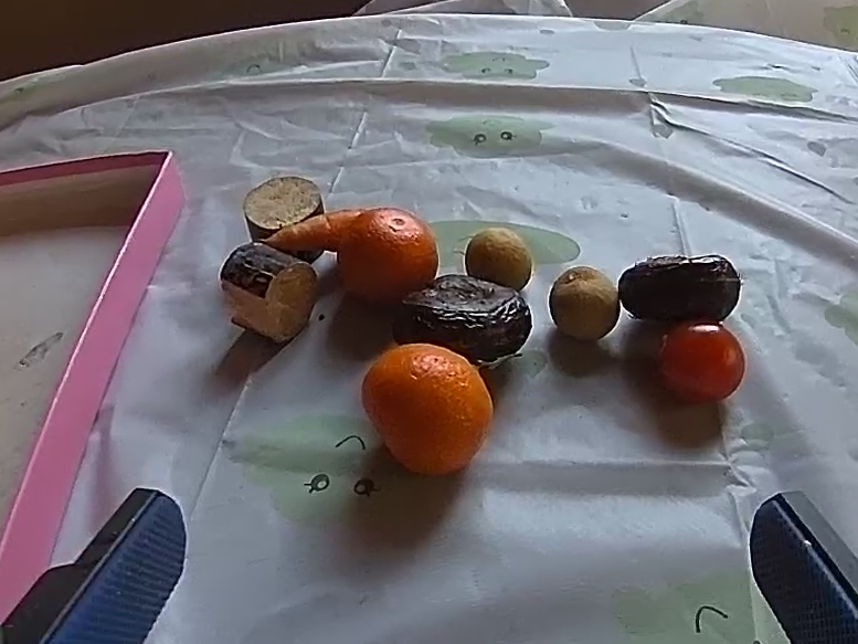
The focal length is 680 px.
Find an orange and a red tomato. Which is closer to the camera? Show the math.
Orange: pixel (425, 399), depth ≈ 18.8 cm
Red tomato: pixel (701, 363), depth ≈ 21.2 cm
Depths: 18.8 < 21.2
Closer to the camera: orange
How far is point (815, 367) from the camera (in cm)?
22.9
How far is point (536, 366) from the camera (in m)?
0.238
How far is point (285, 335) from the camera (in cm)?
24.8
